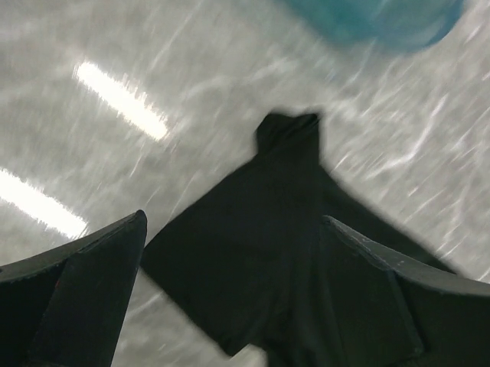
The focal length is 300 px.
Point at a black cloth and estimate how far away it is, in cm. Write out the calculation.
Pixel: (250, 261)
Endpoints: (224, 351), (370, 210)
Size in the image = sqrt((370 - 224)^2 + (351 - 210)^2) = 203 px
Actual size: about 21.8 cm
Distance = focal length * actual size / size in the image = 300 * 21.8 / 203 = 32.2 cm
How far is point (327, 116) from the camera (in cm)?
31.4
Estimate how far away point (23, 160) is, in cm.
22.3
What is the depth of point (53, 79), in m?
0.226
